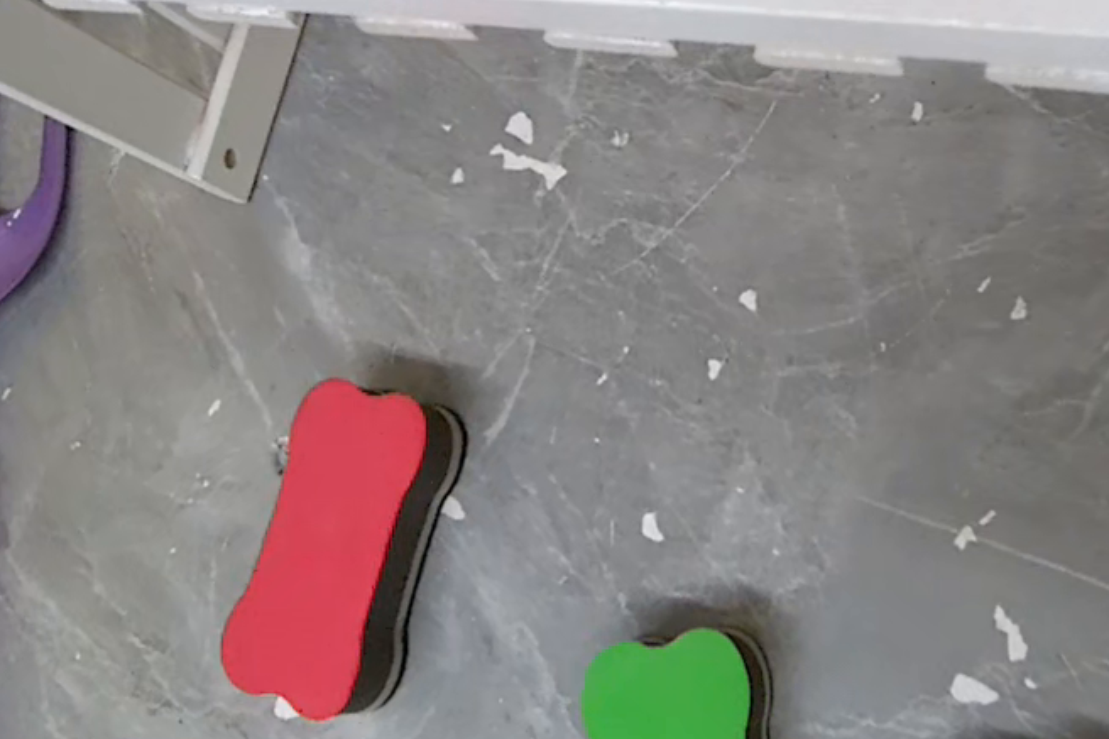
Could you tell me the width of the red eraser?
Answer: About 3.8cm
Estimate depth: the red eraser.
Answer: About 26.8cm
